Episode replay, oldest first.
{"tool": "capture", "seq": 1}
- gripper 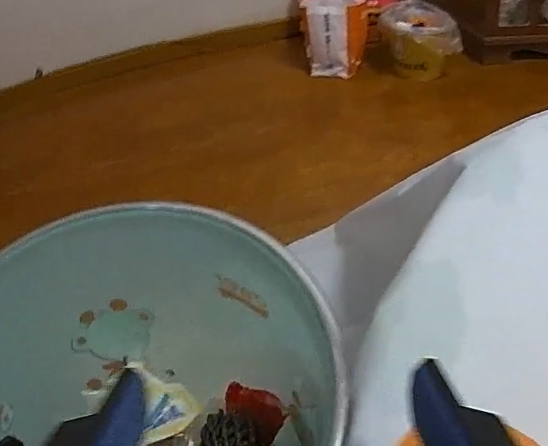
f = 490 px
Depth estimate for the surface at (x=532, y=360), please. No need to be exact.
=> Somewhere near 16 centimeters.
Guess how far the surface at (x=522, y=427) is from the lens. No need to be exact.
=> 14 centimeters.
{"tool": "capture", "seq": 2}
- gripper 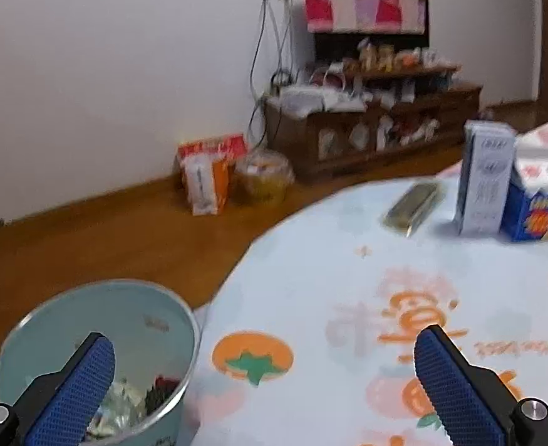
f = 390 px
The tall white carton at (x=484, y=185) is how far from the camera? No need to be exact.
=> The camera is 40 centimeters from the tall white carton at (x=484, y=185).
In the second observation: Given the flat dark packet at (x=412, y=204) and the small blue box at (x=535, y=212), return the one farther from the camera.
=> I'd go with the flat dark packet.
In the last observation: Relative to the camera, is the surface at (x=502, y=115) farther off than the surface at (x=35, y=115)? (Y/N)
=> Y
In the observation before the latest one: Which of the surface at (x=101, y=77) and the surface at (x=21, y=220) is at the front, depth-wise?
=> The surface at (x=21, y=220) is in front.
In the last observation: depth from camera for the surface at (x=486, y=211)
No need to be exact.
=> The camera is 42 centimeters from the surface at (x=486, y=211).
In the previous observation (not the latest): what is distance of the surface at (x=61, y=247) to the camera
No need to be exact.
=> 27 centimeters from the camera.
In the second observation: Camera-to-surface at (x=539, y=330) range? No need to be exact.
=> About 29 centimeters from the camera.
